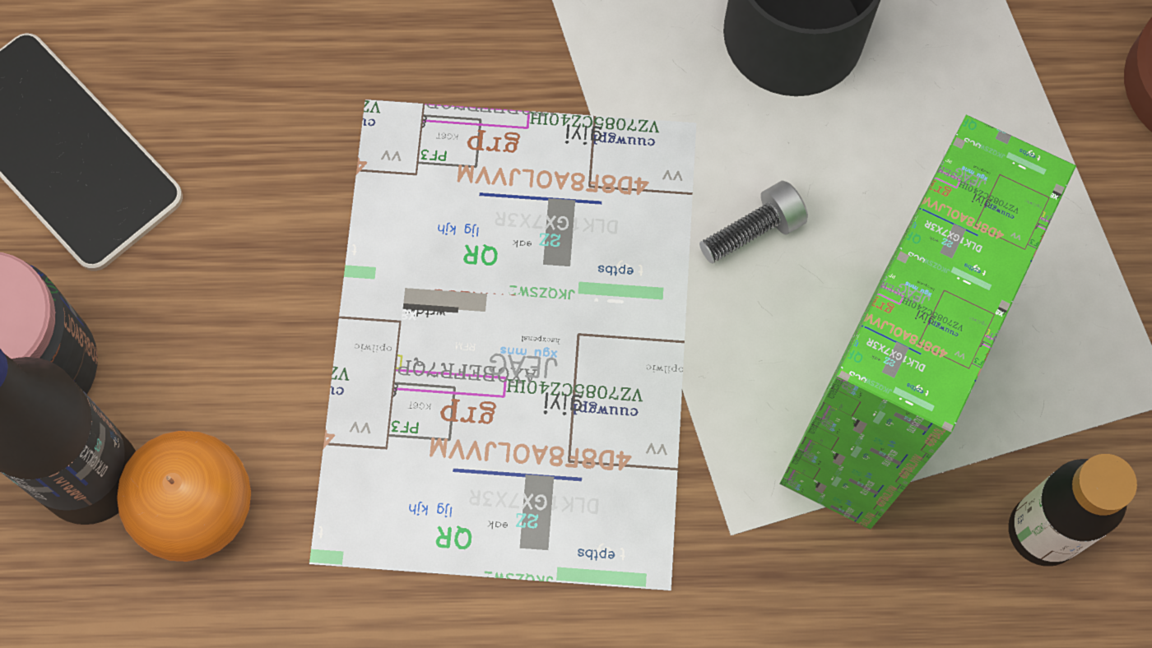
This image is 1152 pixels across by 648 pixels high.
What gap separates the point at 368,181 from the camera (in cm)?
109.6

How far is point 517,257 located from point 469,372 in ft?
0.258

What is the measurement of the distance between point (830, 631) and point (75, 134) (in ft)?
1.810

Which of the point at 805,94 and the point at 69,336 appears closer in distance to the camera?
the point at 69,336

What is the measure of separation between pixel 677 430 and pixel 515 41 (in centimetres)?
27.7

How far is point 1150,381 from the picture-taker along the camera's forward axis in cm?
106.1

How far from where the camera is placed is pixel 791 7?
113.3 centimetres

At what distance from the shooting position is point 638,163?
1.102 metres

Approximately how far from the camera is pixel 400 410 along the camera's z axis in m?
1.049

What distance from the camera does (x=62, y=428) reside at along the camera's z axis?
89.4cm

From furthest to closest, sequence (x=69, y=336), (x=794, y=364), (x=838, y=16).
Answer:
(x=838, y=16) > (x=794, y=364) > (x=69, y=336)

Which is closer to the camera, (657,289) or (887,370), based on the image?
(887,370)

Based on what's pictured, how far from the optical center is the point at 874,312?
835 millimetres

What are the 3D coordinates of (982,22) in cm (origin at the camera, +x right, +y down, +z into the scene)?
(26.2, -19.5, 113.6)

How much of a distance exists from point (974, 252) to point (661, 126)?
12.26 inches

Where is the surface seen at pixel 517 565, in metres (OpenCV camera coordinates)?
(-0.034, 0.140, 1.021)

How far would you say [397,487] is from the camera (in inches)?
40.74
